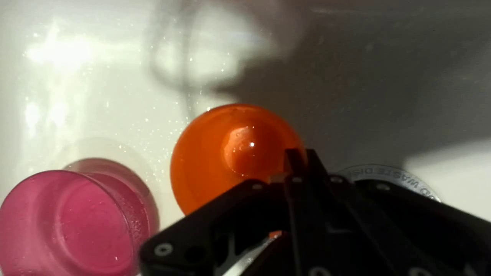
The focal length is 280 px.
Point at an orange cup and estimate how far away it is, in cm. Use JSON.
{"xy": [234, 141], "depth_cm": 20.6}
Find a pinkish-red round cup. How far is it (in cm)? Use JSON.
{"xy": [77, 220], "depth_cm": 26.6}
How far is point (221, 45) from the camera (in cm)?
23.4
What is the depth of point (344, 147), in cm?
22.7
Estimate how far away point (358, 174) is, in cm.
22.7
